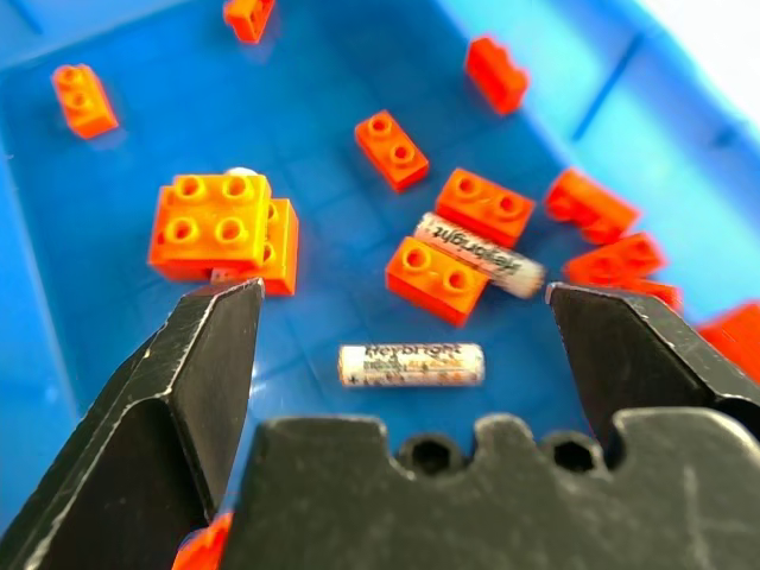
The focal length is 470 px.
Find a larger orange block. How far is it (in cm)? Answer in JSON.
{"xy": [487, 208], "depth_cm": 16.8}
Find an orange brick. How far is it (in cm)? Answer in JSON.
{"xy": [423, 276], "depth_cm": 16.0}
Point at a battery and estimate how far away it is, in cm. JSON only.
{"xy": [439, 362], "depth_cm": 15.7}
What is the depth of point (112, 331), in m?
0.172
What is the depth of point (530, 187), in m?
0.188
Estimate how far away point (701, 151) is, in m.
0.138
